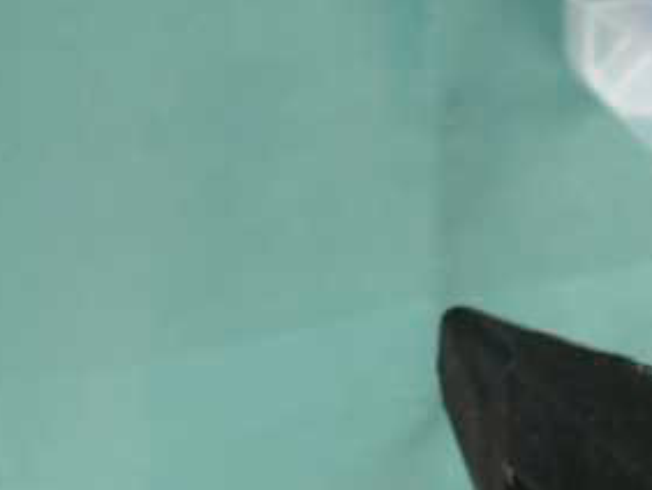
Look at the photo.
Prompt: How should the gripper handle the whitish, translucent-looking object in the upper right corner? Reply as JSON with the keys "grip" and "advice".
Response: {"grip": "gentle", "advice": "Move the camera to see the whole object first, then close slowly and avoid squeezing hard."}

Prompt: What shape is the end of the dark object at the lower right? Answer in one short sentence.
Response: It tapers to a blunt, rounded tip.

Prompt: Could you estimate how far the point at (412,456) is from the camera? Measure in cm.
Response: 46.4

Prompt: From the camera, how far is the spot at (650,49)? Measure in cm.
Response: 36.7

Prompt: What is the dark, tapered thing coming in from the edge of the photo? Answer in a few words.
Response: Probably a gripper finger

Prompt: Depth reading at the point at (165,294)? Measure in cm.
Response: 41.6

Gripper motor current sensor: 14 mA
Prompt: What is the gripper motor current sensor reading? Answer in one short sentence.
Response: The gripper motor current sensor reads 14 mA.

